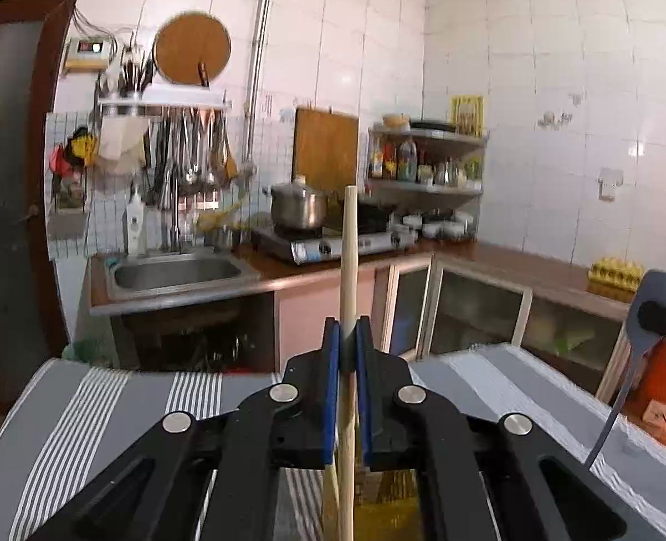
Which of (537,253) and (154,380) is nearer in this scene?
(154,380)

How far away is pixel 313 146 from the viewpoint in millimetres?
1725

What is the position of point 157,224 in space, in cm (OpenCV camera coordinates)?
(-75.5, -18.5, 132.2)

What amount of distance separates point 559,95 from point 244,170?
1788mm

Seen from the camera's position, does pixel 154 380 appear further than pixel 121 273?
No

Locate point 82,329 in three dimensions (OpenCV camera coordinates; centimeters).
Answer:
(-110.6, 28.4, 120.5)

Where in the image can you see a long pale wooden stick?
(348, 268)

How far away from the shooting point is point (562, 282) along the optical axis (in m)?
1.273

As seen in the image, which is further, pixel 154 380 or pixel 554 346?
pixel 554 346

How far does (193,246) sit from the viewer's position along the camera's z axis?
4.603ft

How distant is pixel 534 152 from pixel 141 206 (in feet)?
6.757

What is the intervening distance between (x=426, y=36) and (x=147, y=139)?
2.095 m

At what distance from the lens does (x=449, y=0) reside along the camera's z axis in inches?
71.69

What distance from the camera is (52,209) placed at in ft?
3.308

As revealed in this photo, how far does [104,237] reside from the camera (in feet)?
3.927

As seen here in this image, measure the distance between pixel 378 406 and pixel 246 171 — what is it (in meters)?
1.537

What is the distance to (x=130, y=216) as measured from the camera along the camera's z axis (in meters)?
1.196

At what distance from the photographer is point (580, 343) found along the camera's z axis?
1.185 m
